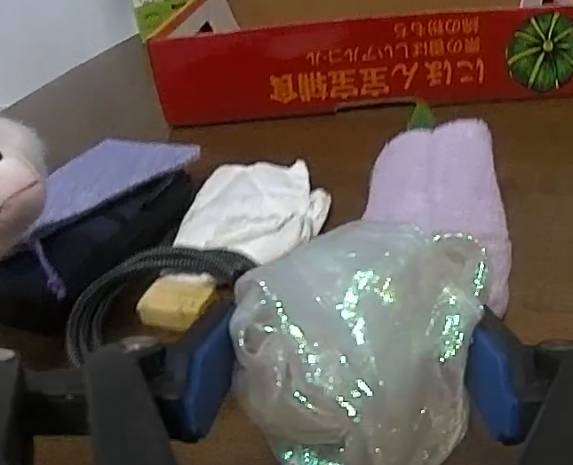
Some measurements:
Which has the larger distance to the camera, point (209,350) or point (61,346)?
Point (61,346).
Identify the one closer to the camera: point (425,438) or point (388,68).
Point (425,438).
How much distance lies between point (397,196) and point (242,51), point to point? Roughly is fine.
247 mm.
